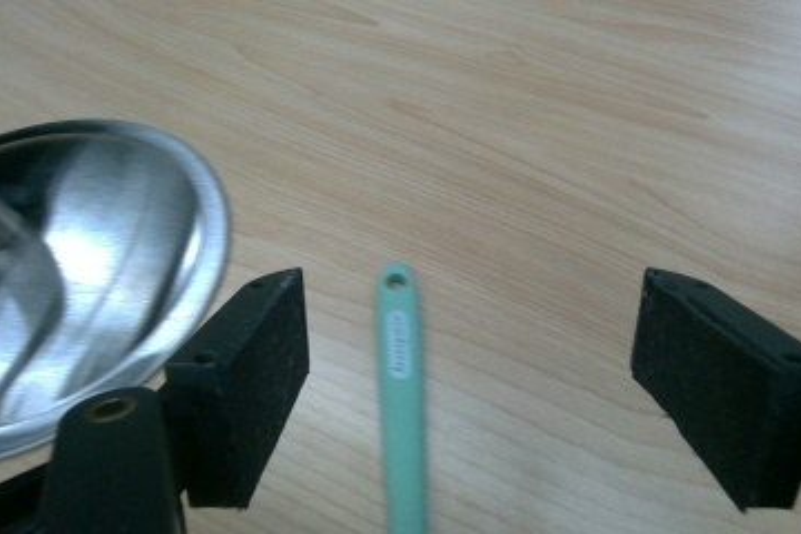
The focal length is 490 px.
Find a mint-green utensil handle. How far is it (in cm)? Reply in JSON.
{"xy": [401, 390], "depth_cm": 15.9}
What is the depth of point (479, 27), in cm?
26.5
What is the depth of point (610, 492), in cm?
14.8
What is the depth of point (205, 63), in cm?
24.6
